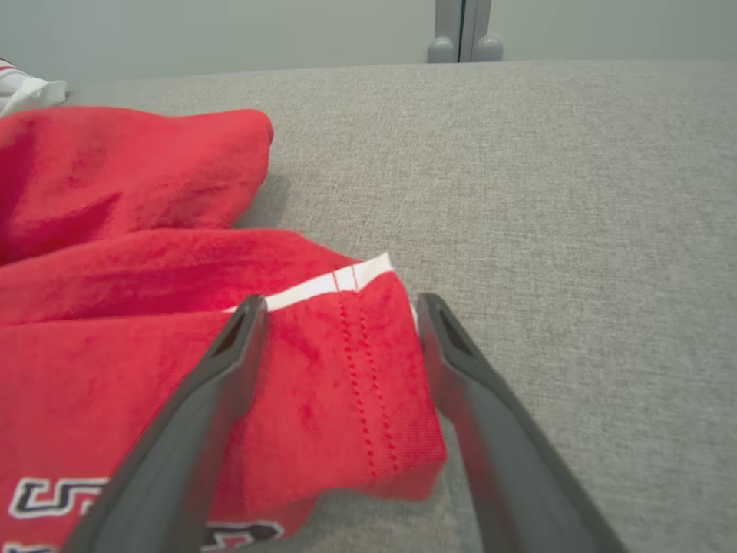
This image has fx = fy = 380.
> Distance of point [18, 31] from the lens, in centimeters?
approx. 63.6cm
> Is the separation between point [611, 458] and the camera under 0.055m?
no
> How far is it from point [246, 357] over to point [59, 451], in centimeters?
approx. 4.7cm
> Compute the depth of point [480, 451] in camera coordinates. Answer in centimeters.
approx. 7.0cm
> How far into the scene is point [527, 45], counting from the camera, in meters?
approx. 0.557m
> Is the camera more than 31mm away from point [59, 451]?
yes
